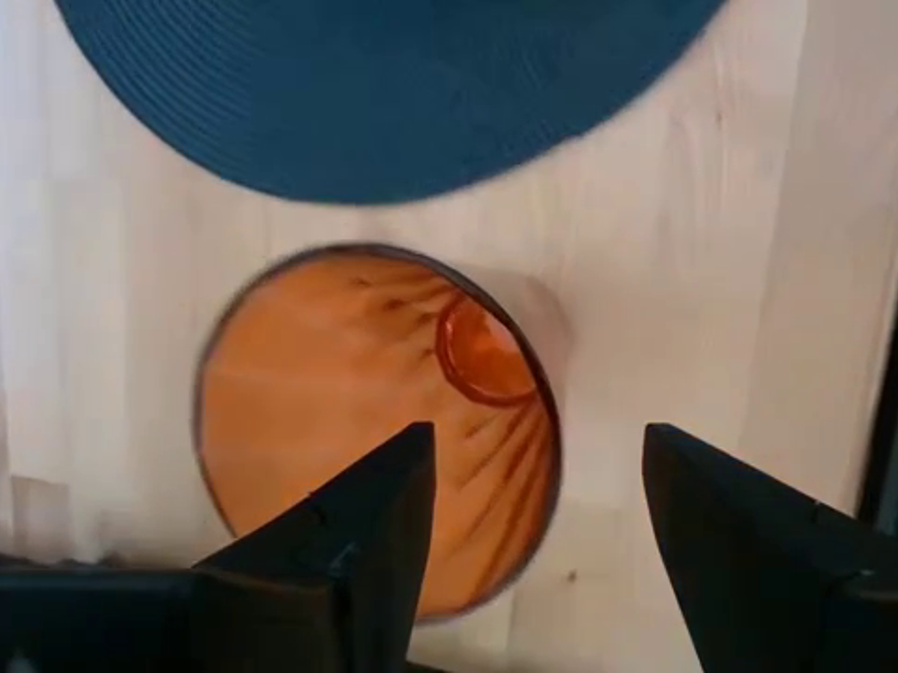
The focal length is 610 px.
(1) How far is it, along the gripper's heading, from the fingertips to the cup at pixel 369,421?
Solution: 0.182m
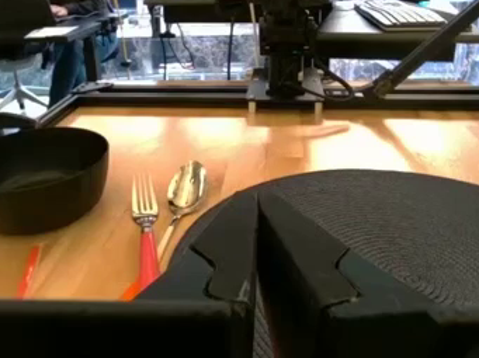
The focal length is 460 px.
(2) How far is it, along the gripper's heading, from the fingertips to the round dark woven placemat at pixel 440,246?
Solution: 0.242m
